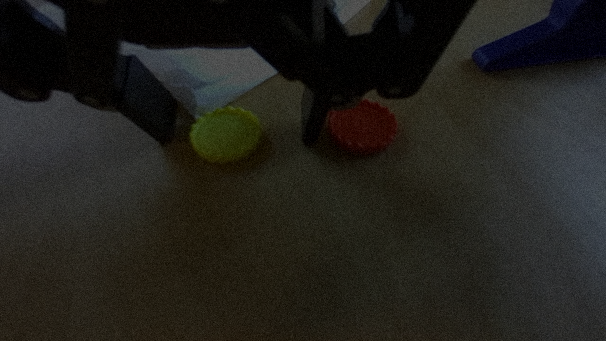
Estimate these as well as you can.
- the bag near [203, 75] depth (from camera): 17.3 cm
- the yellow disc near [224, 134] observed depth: 15.5 cm
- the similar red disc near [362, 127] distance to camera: 16.0 cm
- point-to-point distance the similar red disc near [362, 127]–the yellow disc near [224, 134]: 6.3 cm
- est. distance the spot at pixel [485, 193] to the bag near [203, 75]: 14.0 cm
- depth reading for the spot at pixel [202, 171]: 15.0 cm
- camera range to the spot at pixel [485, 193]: 14.3 cm
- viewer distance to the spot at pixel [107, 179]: 14.7 cm
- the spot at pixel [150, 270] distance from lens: 12.1 cm
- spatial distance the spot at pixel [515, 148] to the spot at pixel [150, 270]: 16.2 cm
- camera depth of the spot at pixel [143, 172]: 14.9 cm
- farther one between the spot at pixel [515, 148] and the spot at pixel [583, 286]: the spot at pixel [515, 148]
